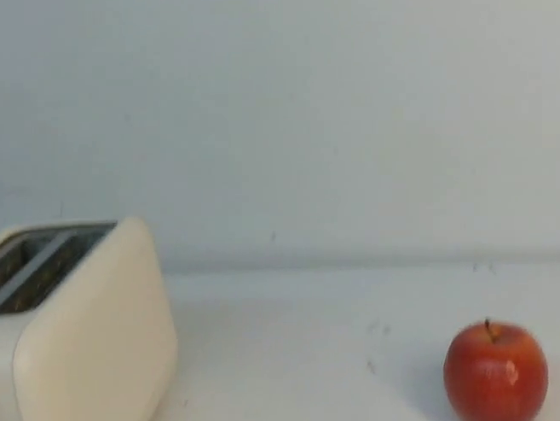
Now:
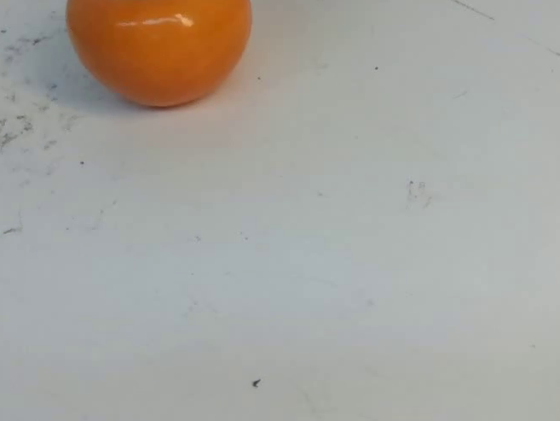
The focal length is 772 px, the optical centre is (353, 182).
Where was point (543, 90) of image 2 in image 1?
out of view
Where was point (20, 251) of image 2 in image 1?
out of view
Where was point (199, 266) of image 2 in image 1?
out of view
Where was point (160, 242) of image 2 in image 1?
out of view
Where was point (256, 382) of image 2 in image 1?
out of view
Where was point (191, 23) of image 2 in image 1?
out of view
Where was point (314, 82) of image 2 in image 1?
out of view
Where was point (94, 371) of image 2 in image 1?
out of view
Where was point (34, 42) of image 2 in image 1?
out of view
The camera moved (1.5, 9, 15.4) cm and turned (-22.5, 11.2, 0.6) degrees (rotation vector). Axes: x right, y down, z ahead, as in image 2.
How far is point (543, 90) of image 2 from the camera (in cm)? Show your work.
Same point in image 1: out of view, so can't triangulate
Depth ≈ 36.4 cm
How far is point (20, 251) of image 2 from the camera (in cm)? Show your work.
Same point in image 1: out of view, so can't triangulate
Depth ≈ 29.9 cm
